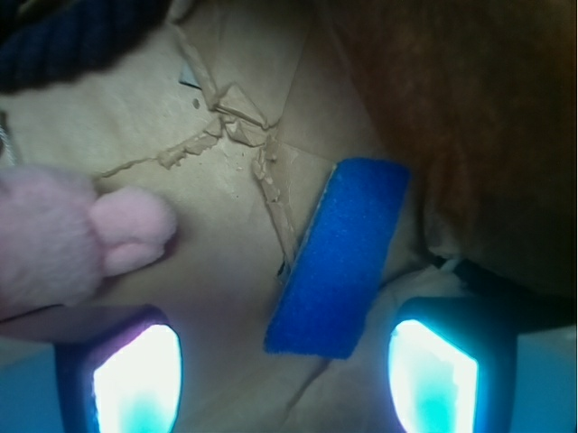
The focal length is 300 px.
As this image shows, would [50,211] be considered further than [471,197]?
No

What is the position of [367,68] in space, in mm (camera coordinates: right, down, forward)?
(36, -59, 113)

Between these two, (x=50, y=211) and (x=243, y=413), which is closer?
(x=50, y=211)

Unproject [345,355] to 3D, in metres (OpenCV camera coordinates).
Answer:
(0.023, 0.044, 0.097)

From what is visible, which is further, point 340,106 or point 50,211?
point 340,106

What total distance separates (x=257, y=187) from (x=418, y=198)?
6.5 centimetres

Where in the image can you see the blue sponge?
(341,257)

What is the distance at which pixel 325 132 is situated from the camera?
0.116 meters

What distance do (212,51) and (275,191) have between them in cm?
5.4

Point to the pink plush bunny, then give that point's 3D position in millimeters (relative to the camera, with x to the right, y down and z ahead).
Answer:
(62, 244), at (-53, 6, 72)

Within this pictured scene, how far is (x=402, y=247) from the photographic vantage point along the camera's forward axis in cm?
12.1

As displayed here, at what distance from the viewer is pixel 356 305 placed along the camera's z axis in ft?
0.319

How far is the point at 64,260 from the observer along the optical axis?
7.3 cm

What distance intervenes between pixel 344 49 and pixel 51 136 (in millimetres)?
110

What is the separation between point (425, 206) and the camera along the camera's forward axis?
0.117 meters

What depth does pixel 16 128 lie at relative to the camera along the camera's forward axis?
0.295 ft

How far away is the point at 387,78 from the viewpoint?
110mm

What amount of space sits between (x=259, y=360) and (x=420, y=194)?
0.302ft

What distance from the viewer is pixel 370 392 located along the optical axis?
0.386 ft

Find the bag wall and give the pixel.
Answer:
(478, 135)
